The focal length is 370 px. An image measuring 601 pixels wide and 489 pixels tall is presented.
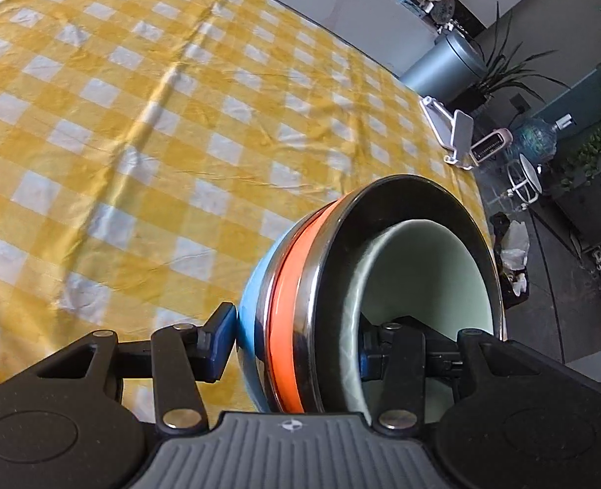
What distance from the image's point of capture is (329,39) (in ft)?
1.686

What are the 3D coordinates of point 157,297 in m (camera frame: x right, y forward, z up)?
(-0.092, 0.225, -0.035)

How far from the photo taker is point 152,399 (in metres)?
0.196

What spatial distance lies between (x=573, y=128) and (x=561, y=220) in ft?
2.850

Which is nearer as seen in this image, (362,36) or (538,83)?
(362,36)

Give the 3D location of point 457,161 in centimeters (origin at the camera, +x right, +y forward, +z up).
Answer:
(25.2, 53.9, 13.0)

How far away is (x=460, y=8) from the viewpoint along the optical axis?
143.6cm

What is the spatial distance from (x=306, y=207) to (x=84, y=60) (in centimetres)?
24.5

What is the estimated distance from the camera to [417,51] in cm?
146.5

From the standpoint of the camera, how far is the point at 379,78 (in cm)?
55.0

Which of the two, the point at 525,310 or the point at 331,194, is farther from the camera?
the point at 525,310

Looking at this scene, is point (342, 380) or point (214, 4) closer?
point (342, 380)

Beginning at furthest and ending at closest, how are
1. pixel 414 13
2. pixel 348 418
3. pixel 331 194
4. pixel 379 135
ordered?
pixel 414 13 → pixel 379 135 → pixel 331 194 → pixel 348 418

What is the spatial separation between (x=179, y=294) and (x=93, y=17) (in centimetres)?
29.2

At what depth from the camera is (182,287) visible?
0.779ft

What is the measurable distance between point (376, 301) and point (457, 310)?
0.039 metres

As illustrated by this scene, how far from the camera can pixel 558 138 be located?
6.721ft

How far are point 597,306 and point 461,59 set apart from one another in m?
2.842

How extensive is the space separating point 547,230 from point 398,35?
5.637ft

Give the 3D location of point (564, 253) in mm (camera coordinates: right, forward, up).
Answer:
(2008, 2280, -101)

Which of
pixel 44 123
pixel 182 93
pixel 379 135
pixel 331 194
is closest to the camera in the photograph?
pixel 44 123

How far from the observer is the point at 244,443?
56 millimetres

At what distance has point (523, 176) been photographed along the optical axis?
5.948ft
